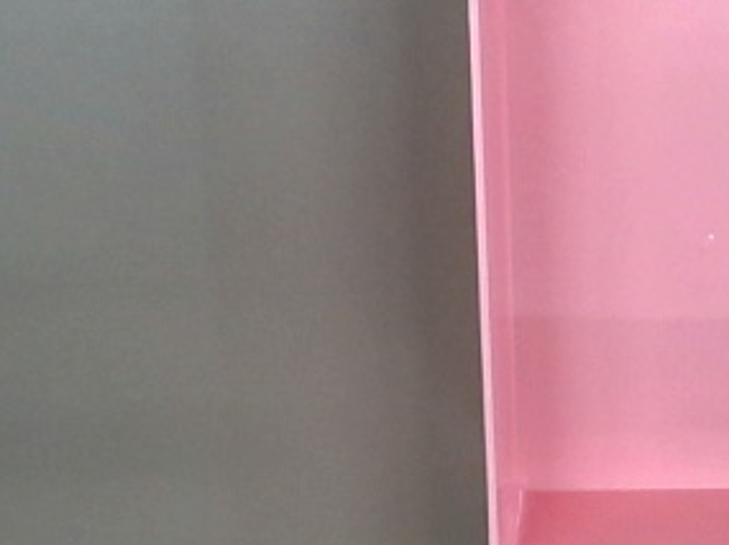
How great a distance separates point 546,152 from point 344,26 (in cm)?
12.6

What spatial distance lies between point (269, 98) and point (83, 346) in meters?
0.187

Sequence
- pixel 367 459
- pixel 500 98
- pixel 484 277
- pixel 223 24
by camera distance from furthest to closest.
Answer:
pixel 367 459 > pixel 223 24 > pixel 500 98 > pixel 484 277

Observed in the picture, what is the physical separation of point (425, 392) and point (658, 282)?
149 millimetres

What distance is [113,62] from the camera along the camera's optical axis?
22.31 inches

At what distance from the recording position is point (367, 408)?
587mm

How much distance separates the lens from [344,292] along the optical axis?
57.4cm

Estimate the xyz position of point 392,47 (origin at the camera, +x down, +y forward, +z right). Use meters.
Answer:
(-0.119, 0.539, 0.016)

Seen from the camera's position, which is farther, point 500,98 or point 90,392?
point 90,392

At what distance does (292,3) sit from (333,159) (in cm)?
8.4

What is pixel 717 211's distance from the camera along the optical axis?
1.722 feet

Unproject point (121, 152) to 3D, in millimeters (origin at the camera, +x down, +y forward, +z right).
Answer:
(-66, 577, -133)

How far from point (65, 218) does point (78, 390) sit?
10.4 cm

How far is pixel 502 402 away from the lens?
1.665 ft

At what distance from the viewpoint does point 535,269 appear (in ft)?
1.800

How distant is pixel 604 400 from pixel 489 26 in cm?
22.2

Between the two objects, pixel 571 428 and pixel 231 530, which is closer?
pixel 571 428

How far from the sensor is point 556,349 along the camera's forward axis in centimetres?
55.8

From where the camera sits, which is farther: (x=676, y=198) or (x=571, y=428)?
(x=571, y=428)

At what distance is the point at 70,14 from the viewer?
0.565 meters

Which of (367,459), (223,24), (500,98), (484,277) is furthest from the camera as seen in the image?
(367,459)

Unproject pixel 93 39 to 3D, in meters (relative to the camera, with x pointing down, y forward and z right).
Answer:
(-0.125, 0.566, -0.144)

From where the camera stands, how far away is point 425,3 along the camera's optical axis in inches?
20.90
